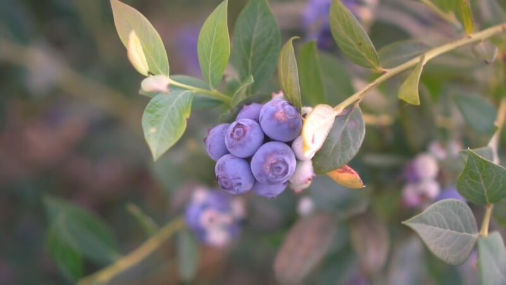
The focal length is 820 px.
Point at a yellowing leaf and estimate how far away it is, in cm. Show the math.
Pixel: (317, 128)
Edge pixels: (305, 154), (327, 105)
Size in the image = √((327 − 305)² + (154 − 105)²) = 54 px
True size ≈ 1.6 cm
Distance = focal length × true size ÷ size in the image = 820 × 1.6 ÷ 54 = 24.3 cm
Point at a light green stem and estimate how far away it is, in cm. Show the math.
Pixel: (202, 91)
Edge pixels: (169, 81), (230, 99)
Size in the image = √((230 − 169)² + (99 − 81)²) = 64 px
True size ≈ 2.2 cm
Distance = focal length × true size ÷ size in the image = 820 × 2.2 ÷ 64 = 28.2 cm
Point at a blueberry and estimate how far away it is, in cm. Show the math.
Pixel: (273, 163)
Edge pixels: (253, 174), (293, 152)
Size in the image = √((293 − 253)² + (174 − 152)²) = 46 px
True size ≈ 1.4 cm
Distance = focal length × true size ÷ size in the image = 820 × 1.4 ÷ 46 = 25.0 cm
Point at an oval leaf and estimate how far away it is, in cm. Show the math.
Pixel: (447, 230)
Edge pixels: (424, 211), (472, 251)
Size in the image = √((472 − 424)² + (251 − 211)²) = 62 px
True size ≈ 2.1 cm
Distance = focal length × true size ÷ size in the image = 820 × 2.1 ÷ 62 = 27.8 cm
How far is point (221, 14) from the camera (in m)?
0.270
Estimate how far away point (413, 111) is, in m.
0.368
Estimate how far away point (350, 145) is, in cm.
26.4
